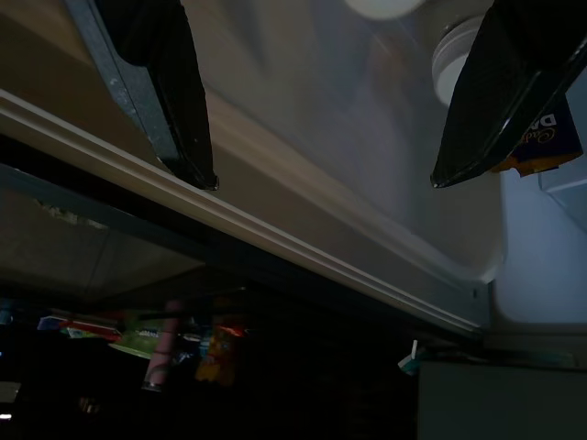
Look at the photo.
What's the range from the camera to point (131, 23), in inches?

Looks like 2.5 in.

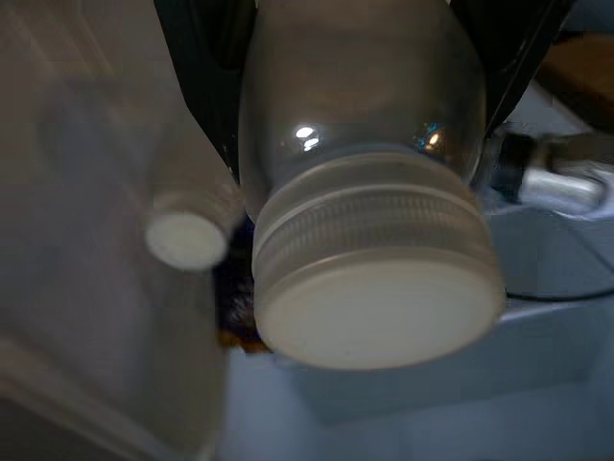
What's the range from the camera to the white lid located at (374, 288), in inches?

Looks like 2.3 in.

